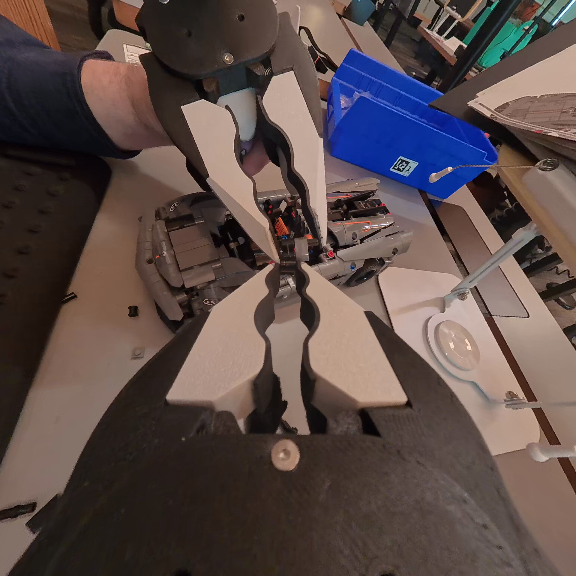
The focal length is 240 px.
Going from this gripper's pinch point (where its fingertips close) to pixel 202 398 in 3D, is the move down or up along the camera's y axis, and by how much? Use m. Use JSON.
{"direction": "down", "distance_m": 0.044}

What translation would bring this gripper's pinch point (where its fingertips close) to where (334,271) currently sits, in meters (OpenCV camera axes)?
(0.045, -0.001, 0.088)

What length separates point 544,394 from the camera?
0.32 m

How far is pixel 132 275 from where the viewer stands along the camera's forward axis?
0.741 ft

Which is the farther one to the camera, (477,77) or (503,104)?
(477,77)

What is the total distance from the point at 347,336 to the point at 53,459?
0.20 meters

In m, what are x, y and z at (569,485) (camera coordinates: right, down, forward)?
(0.305, 0.215, 0.262)

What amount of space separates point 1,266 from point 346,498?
0.864 ft

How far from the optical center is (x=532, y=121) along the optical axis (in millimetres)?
207

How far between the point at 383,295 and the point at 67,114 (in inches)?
14.22

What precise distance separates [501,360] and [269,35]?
0.42 metres

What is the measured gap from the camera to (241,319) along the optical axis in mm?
90

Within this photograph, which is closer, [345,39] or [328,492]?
[328,492]

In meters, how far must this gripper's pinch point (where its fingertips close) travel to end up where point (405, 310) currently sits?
0.22

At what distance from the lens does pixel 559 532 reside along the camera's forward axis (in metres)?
0.23

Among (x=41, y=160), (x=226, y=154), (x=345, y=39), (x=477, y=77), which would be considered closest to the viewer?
(x=226, y=154)

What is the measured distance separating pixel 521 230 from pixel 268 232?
0.802 ft

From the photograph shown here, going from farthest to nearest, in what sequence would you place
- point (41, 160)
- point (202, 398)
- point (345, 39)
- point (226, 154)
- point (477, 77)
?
point (345, 39) > point (477, 77) > point (41, 160) > point (226, 154) > point (202, 398)

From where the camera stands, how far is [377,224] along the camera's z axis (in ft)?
0.89

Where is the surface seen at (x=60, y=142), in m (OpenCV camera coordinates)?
(-0.209, -0.133, 0.222)

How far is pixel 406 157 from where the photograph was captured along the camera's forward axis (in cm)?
43.2

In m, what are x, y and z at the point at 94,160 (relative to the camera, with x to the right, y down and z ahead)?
(-0.201, -0.133, 0.251)

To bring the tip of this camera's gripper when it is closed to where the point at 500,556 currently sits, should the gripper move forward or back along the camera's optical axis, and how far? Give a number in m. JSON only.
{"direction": "back", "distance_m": 0.114}

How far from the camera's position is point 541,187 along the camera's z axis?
192mm

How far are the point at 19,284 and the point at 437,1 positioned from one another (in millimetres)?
6642

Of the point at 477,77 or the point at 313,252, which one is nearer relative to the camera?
the point at 313,252

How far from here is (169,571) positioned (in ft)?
0.12
